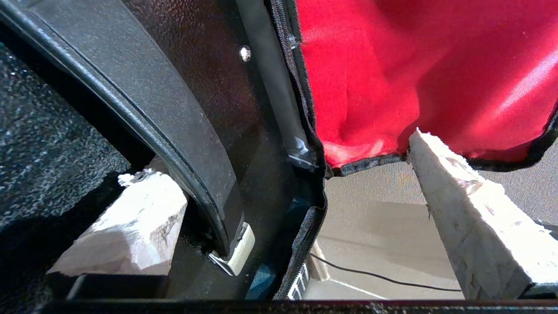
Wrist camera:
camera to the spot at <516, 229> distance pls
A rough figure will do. 0.07m
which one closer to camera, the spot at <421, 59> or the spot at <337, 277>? the spot at <421, 59>
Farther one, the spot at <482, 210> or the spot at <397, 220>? the spot at <397, 220>
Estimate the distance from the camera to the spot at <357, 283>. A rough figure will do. 0.64m
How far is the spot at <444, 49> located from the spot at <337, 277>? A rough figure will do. 0.61m
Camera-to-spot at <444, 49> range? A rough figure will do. 0.19m
